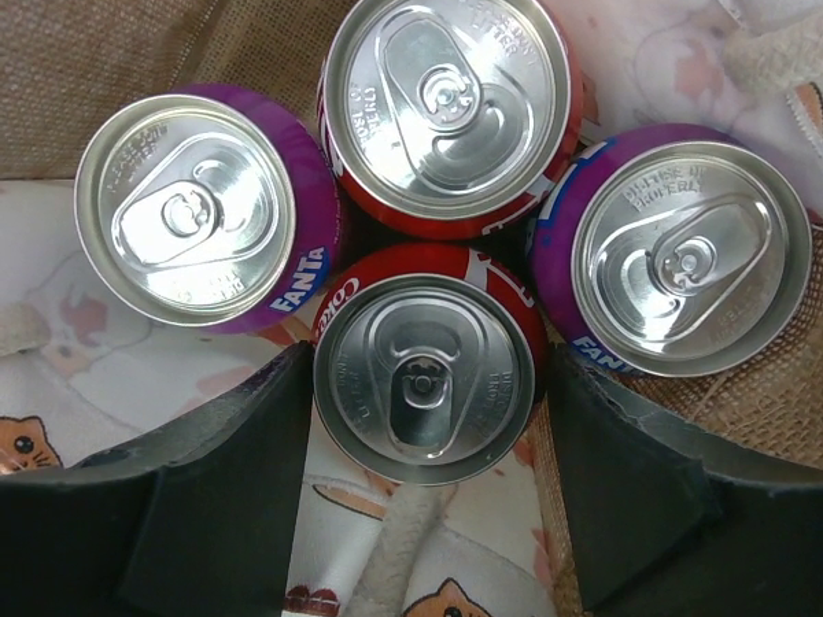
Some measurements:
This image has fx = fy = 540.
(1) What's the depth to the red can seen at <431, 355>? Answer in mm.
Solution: The depth is 128 mm.
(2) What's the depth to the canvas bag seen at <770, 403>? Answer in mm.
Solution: The depth is 132 mm.
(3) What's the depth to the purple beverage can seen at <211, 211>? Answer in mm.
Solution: The depth is 121 mm.
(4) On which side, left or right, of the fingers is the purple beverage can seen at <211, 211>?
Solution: Left!
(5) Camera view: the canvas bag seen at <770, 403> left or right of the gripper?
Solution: Right!
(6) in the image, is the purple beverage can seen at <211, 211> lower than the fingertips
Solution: No.
